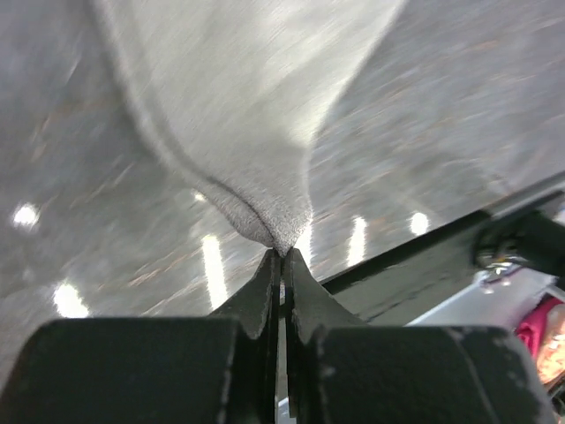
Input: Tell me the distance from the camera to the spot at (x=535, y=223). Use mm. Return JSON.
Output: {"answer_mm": 428}
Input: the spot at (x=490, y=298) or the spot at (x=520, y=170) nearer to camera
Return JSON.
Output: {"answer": "spot at (x=520, y=170)"}
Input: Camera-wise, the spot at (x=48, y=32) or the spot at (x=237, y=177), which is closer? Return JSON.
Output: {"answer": "spot at (x=48, y=32)"}
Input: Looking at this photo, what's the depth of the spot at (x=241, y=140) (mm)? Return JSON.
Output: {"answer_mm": 176}
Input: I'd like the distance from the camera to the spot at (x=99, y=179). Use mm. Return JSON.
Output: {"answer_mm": 152}
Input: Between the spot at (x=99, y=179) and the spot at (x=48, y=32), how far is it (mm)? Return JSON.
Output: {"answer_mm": 58}
